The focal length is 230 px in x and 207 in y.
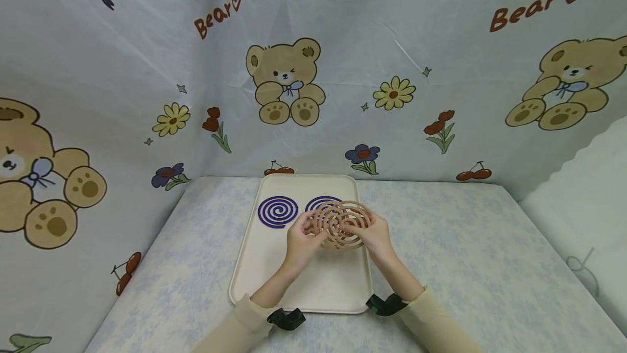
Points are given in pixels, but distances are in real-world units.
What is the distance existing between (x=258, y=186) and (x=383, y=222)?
42.6 cm

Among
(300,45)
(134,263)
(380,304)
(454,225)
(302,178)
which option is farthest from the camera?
(302,178)

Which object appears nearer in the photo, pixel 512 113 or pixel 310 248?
pixel 310 248

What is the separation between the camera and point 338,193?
2.332 ft

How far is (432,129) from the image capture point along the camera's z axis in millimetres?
608

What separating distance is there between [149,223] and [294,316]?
1.454 feet

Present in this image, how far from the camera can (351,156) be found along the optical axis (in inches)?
26.70

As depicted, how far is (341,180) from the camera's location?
0.744 meters

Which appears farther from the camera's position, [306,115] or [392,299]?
[306,115]

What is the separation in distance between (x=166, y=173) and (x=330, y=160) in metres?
0.453

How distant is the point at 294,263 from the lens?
412mm

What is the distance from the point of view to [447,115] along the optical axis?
0.579m

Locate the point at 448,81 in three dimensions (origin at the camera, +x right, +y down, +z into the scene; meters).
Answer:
(0.300, -0.228, 0.501)

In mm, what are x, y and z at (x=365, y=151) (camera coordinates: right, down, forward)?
(158, -78, 660)

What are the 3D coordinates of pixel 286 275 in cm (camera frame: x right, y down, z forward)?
(-4.3, 19.5, 40.8)

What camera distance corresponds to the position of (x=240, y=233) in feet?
1.977

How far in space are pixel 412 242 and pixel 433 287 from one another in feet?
0.386

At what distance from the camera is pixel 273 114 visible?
1.936ft

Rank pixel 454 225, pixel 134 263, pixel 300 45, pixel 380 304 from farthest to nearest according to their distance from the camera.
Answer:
pixel 454 225 → pixel 134 263 → pixel 300 45 → pixel 380 304

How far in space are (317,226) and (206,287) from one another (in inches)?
11.71

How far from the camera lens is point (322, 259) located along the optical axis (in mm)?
544

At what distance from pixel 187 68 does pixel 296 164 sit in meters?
0.388
